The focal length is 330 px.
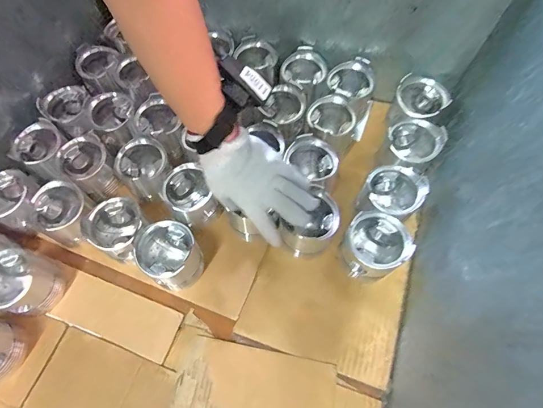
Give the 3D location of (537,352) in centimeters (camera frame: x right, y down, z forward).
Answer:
(17.7, 9.9, 23.5)

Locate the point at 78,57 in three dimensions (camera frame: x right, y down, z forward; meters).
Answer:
(-0.371, -0.279, 0.615)

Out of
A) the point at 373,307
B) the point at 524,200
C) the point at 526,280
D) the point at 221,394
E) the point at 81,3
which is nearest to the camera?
the point at 526,280

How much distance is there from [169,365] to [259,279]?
0.177 metres

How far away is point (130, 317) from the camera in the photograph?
1.642 ft

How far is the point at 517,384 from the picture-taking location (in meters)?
0.246

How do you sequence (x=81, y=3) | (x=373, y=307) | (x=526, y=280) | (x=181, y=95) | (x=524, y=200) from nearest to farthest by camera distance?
(x=526, y=280)
(x=524, y=200)
(x=181, y=95)
(x=373, y=307)
(x=81, y=3)

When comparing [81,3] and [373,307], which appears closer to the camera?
[373,307]

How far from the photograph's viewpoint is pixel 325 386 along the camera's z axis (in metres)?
0.462

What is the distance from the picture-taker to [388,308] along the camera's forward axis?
50.5cm

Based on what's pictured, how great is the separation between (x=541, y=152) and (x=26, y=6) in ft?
2.313

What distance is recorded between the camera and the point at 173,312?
19.87 inches

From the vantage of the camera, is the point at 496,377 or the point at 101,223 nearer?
the point at 496,377

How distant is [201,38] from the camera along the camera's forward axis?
0.332m

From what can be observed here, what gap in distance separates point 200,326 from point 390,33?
0.547 meters

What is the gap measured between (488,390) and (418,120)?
16.30 inches

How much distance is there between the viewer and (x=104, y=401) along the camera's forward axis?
0.453m

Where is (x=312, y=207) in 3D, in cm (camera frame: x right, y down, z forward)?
(5.5, 0.4, 46.2)

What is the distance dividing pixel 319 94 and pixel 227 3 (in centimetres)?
23.2

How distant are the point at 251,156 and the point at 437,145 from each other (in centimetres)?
31.2

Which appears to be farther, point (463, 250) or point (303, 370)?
point (303, 370)

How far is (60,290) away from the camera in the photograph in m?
0.521

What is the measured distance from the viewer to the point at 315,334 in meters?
0.487
